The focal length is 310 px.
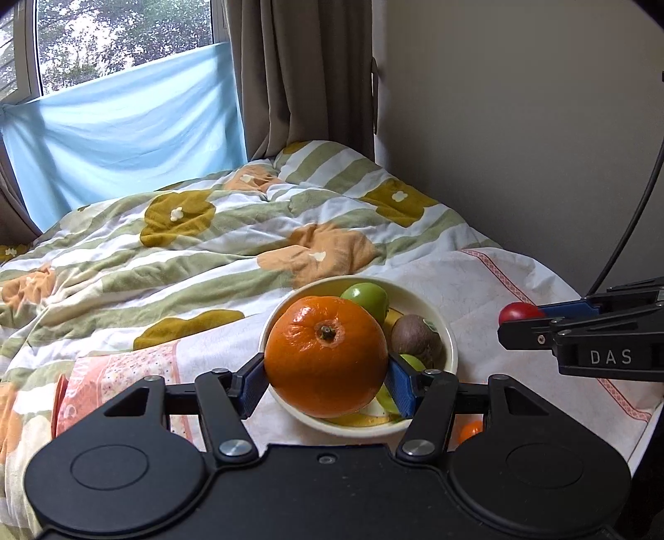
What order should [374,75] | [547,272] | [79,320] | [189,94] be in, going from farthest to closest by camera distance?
1. [374,75]
2. [189,94]
3. [79,320]
4. [547,272]

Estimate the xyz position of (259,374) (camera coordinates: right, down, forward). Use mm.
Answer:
(-28, 36, 123)

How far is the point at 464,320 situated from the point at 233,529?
377mm

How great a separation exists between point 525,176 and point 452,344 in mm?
786

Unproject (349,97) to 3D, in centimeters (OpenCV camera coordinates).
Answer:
(10.1, -88.5, 124.2)

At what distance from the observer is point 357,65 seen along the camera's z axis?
1132 mm

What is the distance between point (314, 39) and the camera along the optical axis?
940mm

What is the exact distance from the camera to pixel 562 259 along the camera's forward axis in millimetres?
737

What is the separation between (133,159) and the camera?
1131 millimetres

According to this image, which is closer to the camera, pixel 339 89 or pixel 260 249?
pixel 260 249

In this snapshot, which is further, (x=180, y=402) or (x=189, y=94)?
(x=189, y=94)

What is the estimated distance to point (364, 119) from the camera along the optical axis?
130.1cm

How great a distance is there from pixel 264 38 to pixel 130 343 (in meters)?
1.099

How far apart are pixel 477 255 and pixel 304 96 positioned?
991mm

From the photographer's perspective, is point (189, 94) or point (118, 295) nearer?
point (118, 295)

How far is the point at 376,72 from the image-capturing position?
1169mm

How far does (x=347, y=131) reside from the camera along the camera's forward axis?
4.434 feet

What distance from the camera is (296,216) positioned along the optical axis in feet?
2.803

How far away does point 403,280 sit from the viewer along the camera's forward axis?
424 mm

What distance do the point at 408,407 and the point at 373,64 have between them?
1.499 m

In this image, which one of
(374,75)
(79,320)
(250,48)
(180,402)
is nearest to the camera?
(180,402)

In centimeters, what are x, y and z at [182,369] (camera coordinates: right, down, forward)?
(-16.4, 9.2, 31.6)

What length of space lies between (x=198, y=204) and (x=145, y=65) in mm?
816
